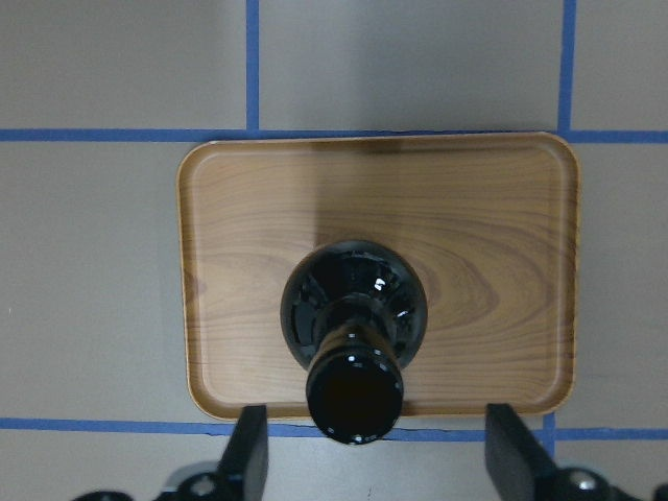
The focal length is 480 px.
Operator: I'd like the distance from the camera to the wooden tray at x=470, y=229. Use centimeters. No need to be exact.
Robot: 38 centimeters
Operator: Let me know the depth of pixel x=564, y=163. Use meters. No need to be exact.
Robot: 0.37 meters
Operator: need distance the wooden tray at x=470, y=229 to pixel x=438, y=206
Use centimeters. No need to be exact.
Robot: 3 centimeters
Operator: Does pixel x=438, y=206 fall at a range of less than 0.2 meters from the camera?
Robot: nope
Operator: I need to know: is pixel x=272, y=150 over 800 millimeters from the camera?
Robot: nope
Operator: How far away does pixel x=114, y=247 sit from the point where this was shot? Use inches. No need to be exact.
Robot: 15 inches
